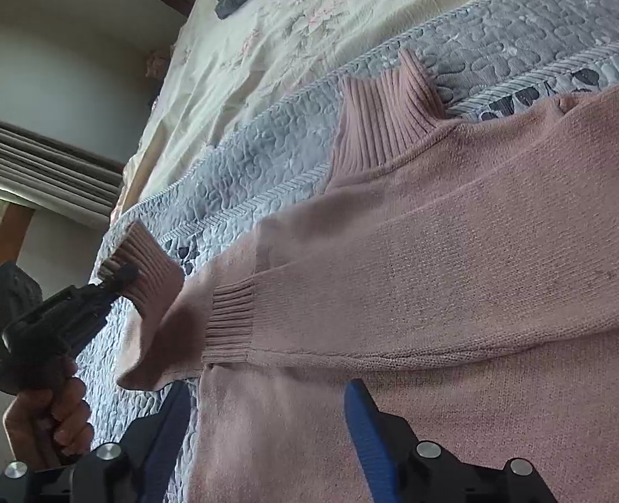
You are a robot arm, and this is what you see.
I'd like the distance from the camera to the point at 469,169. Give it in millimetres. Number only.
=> 240
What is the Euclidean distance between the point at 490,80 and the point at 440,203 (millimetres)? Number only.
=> 141
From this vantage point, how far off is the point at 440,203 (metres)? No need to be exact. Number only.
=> 0.25
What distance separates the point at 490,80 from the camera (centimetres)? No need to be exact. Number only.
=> 25
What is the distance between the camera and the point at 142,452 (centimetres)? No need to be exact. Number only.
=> 7
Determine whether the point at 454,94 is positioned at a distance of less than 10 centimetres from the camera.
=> No
